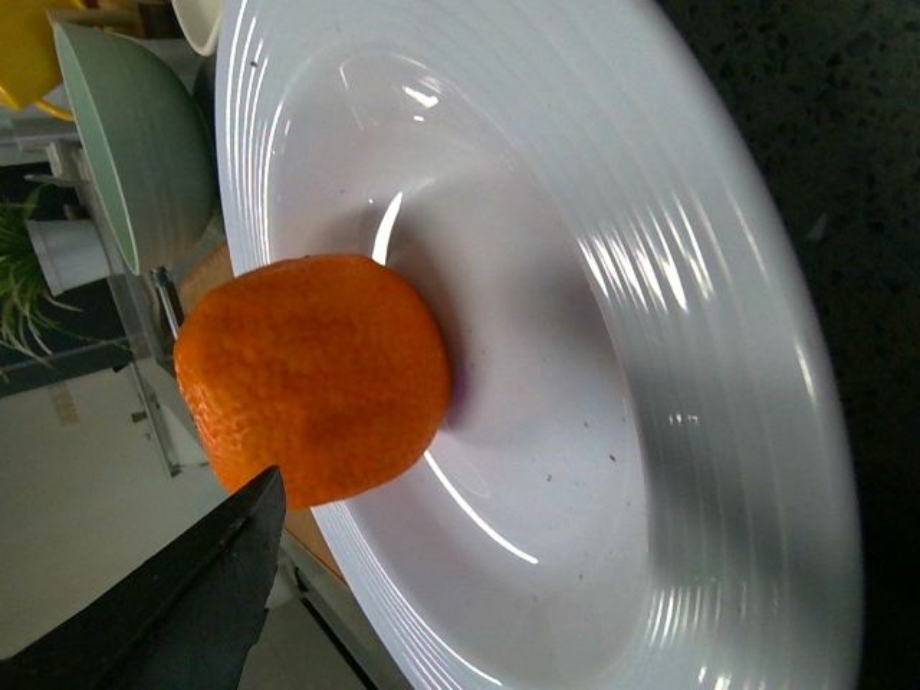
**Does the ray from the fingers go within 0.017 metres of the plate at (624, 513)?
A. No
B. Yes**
A

